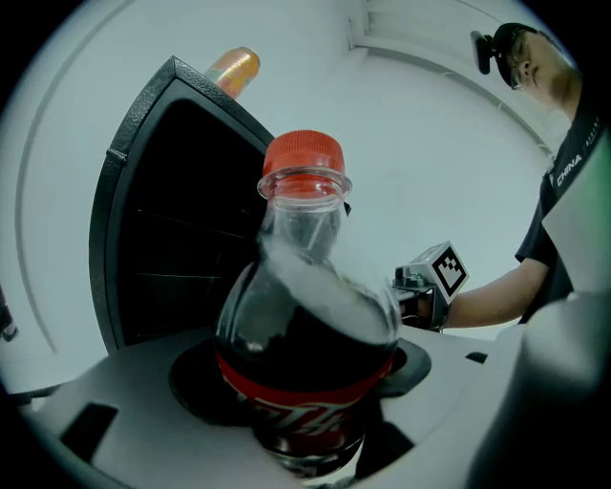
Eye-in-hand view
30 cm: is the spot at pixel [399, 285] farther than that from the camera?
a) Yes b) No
b)
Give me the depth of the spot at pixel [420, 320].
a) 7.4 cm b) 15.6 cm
b)
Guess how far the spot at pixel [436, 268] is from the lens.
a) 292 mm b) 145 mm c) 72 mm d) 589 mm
b)
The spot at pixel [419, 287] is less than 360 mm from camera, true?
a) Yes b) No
a)
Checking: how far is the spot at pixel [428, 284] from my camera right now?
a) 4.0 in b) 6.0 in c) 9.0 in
b)
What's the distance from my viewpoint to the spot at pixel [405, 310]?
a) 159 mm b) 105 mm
a)
